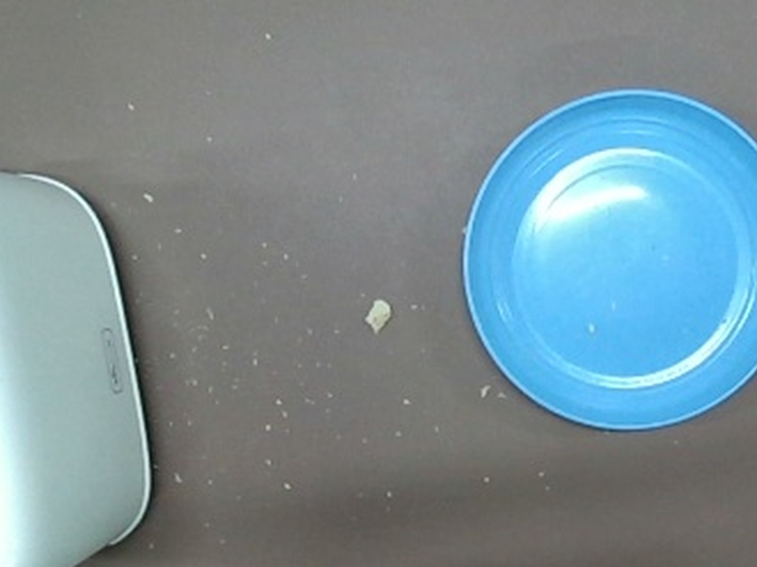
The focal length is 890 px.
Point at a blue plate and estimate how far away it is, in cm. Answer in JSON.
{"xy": [634, 230], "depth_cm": 53.8}
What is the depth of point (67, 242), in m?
0.486
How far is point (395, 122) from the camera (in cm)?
53.8
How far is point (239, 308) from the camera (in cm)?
55.3
